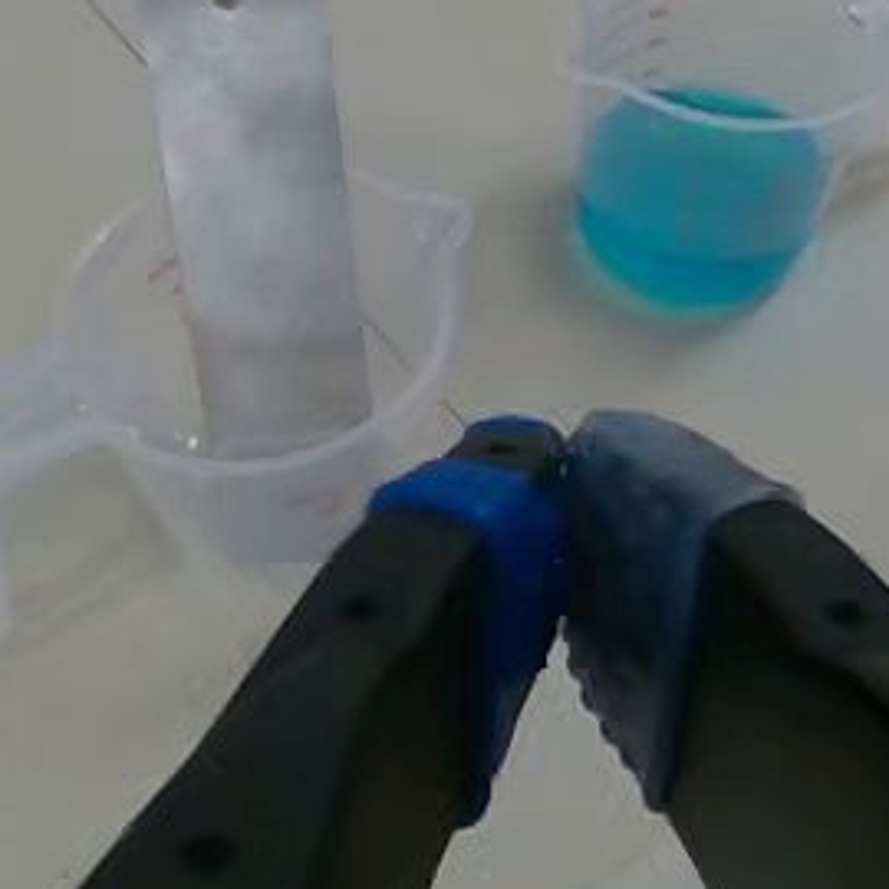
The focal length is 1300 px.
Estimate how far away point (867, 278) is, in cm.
41.7
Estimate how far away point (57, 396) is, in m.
0.29
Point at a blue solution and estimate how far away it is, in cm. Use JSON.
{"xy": [696, 215], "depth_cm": 37.4}
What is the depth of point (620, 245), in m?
0.40
